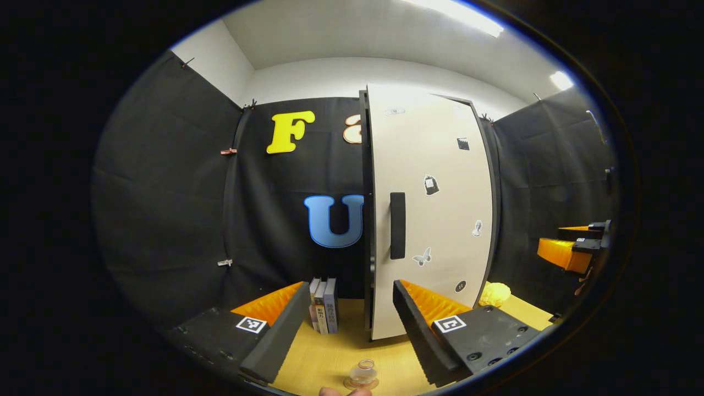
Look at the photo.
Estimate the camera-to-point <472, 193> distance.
40.5 cm
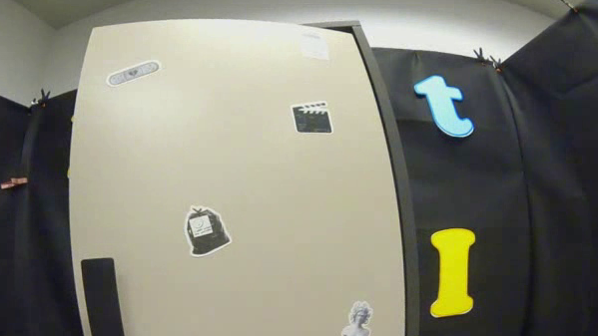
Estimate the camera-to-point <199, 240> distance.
24.4 cm
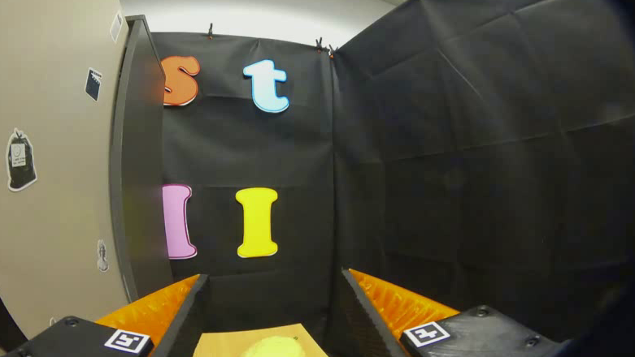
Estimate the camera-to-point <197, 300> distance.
10.6 cm
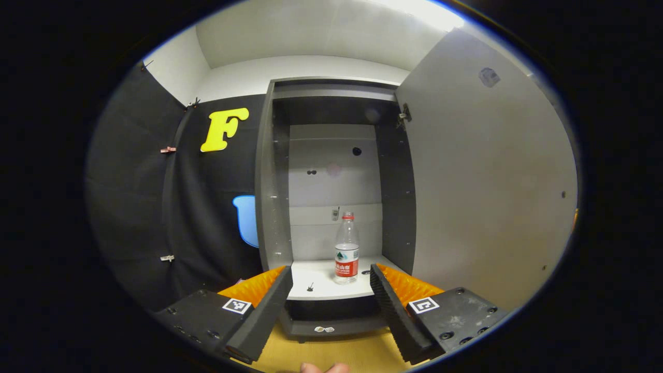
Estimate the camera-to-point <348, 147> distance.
68.7 cm
